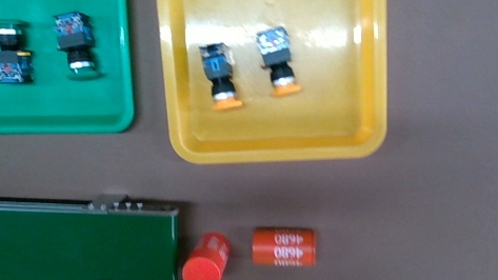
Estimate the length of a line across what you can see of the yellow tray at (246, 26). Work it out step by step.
Actual size ≈ 26.3 cm
Opposite edges: (160, 27), (385, 25)
Apparent size = √((385 - 160)² + (27 - 25)²) = 225 px
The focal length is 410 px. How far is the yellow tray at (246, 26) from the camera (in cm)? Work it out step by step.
Distance from the camera = focal length · actual size / apparent size = 410 · 26.3 / 225 = 47.9 cm
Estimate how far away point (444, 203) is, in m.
0.526
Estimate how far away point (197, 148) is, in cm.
51.4
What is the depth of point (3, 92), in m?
0.533
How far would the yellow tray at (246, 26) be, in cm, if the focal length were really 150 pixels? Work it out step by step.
Distance from the camera = focal length · actual size / apparent size = 150 · 26.3 / 225 = 17.5 cm
